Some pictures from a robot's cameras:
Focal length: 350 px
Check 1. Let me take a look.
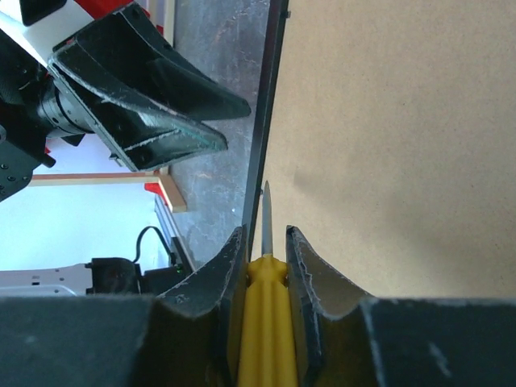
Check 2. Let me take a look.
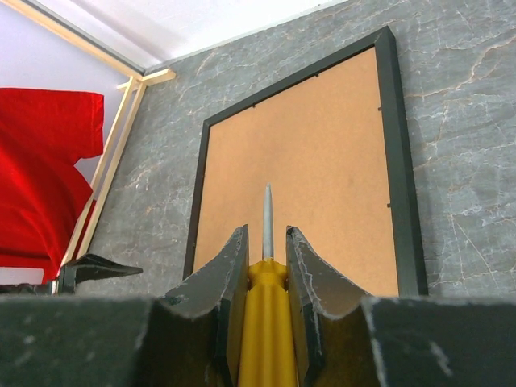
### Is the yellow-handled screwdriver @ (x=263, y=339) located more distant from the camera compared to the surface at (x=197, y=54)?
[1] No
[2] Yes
[1]

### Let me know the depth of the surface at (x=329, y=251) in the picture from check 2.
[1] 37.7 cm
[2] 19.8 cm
[1]

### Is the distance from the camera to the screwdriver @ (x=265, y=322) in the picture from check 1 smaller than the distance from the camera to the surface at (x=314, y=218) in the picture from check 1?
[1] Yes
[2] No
[1]

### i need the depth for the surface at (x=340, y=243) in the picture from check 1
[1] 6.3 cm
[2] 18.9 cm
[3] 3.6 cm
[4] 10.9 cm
[2]

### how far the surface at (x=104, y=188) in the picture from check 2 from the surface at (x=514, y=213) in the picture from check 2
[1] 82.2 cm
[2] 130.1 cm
[1]

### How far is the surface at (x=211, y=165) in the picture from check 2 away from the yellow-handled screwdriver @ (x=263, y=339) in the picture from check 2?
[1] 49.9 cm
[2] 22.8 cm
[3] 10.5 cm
[1]

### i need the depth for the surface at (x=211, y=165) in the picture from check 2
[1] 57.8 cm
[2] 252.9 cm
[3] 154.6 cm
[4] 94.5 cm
[1]

